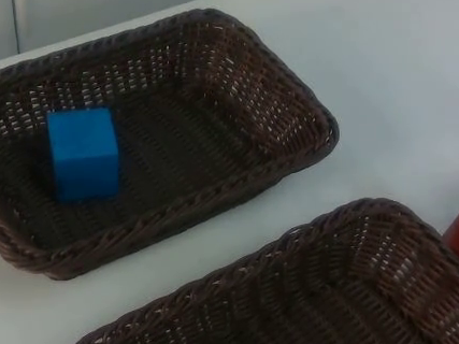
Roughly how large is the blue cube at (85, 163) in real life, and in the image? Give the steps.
True size: about 6.9 cm
Endpoints: (79, 110), (90, 197)
Apparent size = sqrt((90 - 79)^2 + (197 - 110)^2) = 88 px
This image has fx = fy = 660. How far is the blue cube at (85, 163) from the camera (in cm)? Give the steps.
Depth = focal length * true size / apparent size = 660 * 6.9 / 88 = 51.8 cm
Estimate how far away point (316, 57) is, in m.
0.69
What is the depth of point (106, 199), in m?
0.54
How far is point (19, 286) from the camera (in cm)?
50.7
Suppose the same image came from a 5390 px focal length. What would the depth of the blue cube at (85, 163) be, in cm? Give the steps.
Depth = focal length * true size / apparent size = 5390 * 6.9 / 88 = 422.6 cm
